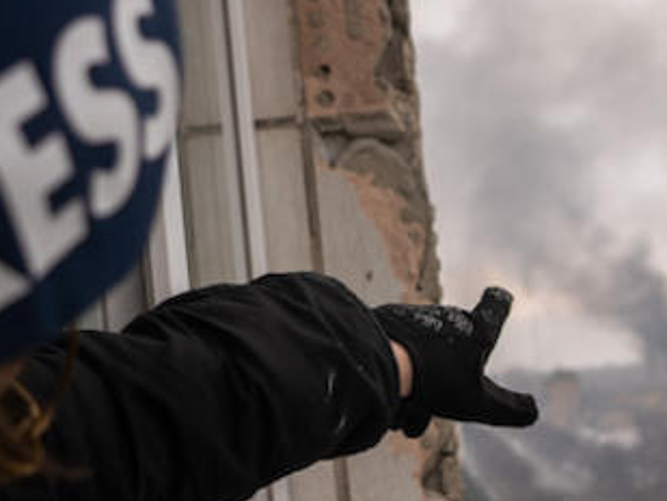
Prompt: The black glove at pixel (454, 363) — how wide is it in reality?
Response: 9.3 cm

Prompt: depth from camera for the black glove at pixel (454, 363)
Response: 91.7 cm

